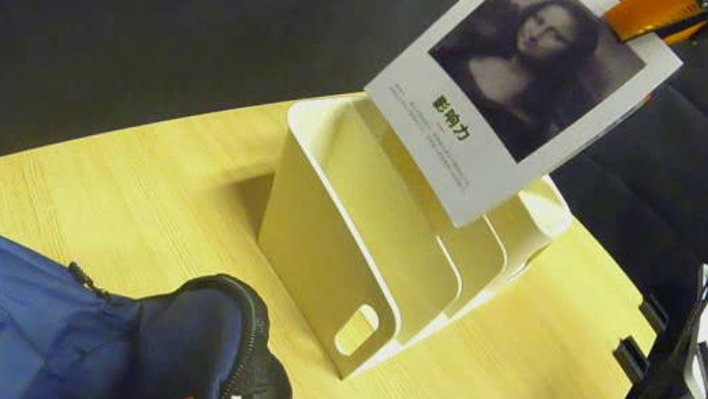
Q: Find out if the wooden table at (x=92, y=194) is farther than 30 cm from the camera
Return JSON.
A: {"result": true}
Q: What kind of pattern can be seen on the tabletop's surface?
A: Light wood grain
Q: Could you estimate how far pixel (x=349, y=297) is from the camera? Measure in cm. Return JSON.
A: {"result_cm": 37.4}
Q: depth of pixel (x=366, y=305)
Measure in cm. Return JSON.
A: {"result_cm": 35.5}
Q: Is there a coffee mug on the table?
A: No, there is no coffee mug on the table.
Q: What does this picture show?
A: A gripper holds a book with a portrait of a woman on its cover over a pale desktop organizer on a wooden table, with a dark blue fabric item nearby.
